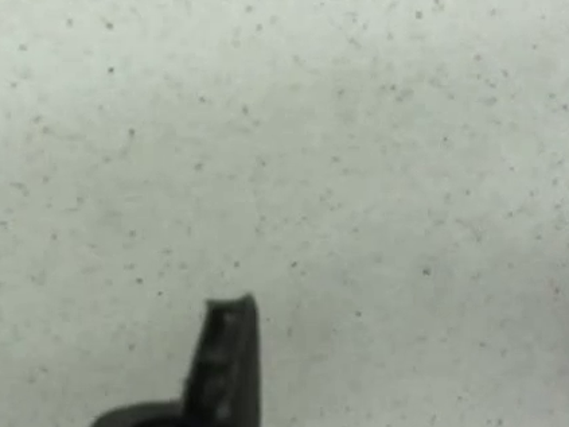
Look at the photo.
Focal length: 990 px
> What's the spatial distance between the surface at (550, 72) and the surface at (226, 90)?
0.112m.
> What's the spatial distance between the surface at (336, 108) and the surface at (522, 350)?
0.121m.
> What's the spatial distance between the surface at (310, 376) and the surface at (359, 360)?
0.019m.
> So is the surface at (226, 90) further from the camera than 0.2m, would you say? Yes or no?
Yes.
